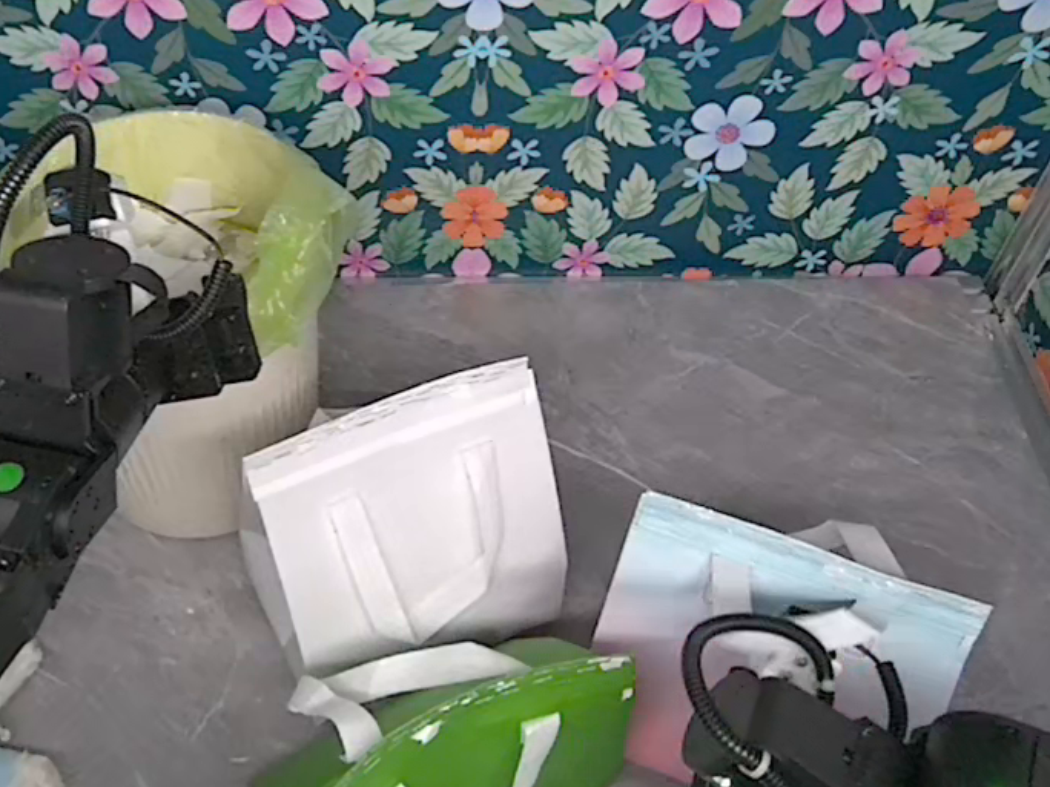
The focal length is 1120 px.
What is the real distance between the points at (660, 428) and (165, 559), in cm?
49.5
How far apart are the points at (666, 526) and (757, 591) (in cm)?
7.3
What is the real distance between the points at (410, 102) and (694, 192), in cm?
31.8
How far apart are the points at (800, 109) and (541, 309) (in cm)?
32.7
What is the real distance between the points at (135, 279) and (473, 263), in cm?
71.5
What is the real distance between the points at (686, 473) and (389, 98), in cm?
46.3
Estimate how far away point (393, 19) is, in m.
1.03
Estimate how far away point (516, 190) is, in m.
1.18
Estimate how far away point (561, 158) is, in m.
1.14
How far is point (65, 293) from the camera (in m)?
0.52
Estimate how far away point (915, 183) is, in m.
1.17
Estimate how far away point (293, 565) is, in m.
0.81
